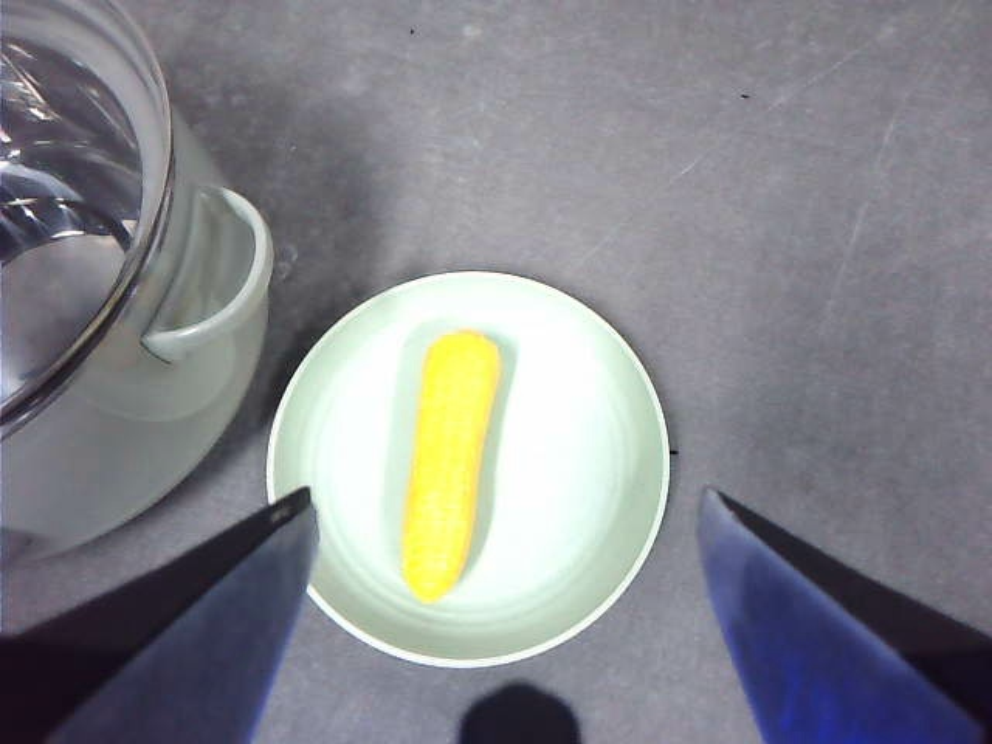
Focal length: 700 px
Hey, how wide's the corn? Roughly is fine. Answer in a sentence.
Edge to edge, the corn spans 3 centimeters.
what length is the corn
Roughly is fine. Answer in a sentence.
In the real world, the longest dimension of the corn is about 14 centimeters.
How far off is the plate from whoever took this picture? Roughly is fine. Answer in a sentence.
The plate sits 37 centimeters from the camera.
